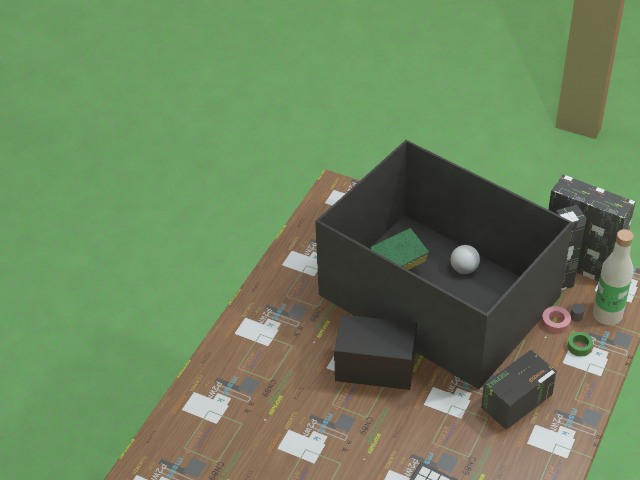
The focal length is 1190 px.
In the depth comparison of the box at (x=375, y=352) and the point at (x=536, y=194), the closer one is the box at (x=375, y=352).
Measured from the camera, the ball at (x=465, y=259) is 246 cm away.
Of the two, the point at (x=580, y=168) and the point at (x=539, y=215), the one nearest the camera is the point at (x=539, y=215).
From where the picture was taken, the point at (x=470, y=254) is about 246 cm away.
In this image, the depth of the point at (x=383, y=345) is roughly 226 cm.
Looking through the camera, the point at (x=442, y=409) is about 227 cm away.
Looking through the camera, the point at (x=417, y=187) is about 254 cm away.
